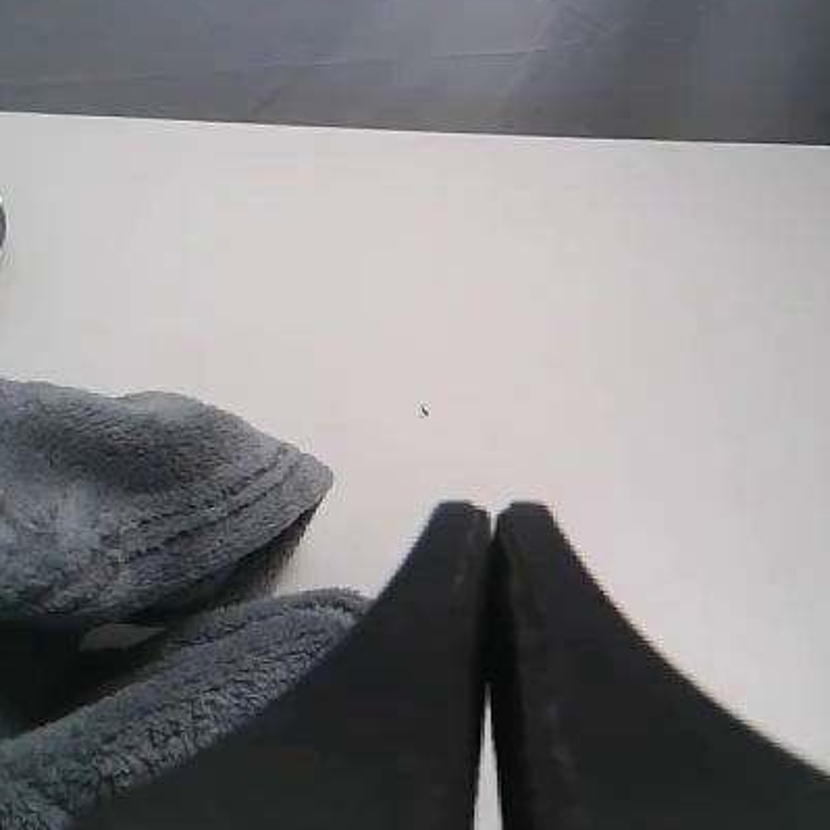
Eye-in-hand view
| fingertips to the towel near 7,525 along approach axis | 94 millimeters |
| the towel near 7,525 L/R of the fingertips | left |
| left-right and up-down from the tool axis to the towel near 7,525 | left by 102 millimeters, then down by 40 millimeters |
